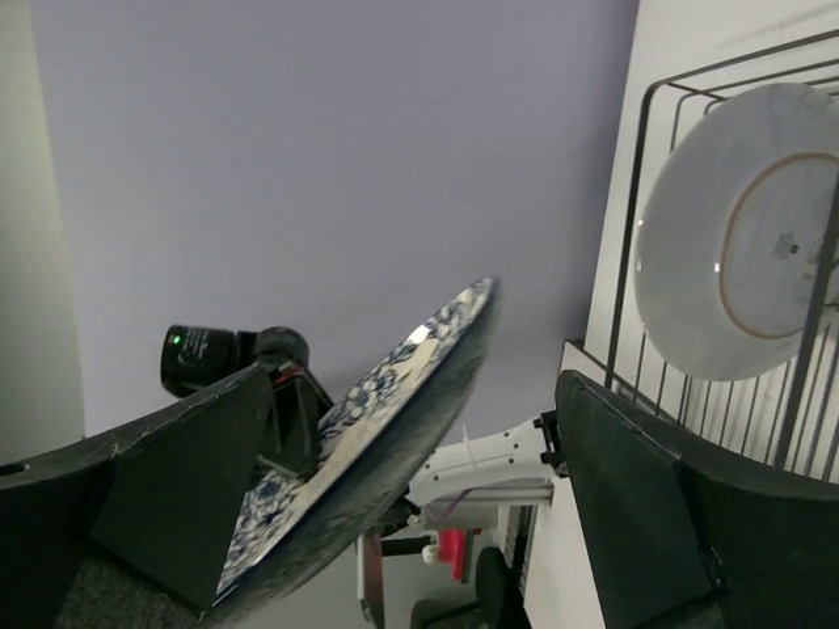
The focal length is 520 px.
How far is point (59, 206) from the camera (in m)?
0.770
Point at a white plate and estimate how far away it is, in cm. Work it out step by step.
Position in the image: (732, 223)
Endpoints: (698, 376), (763, 86)
Apparent size = sqrt((763 - 698)^2 + (376 - 86)^2) = 297 px
Real size: about 19.7 cm
Distance from the camera = focal length * real size / apparent size = 520 * 19.7 / 297 = 34.5 cm
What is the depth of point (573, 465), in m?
0.127
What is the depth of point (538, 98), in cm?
82.8
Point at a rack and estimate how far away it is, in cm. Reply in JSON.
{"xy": [791, 416], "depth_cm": 35.0}
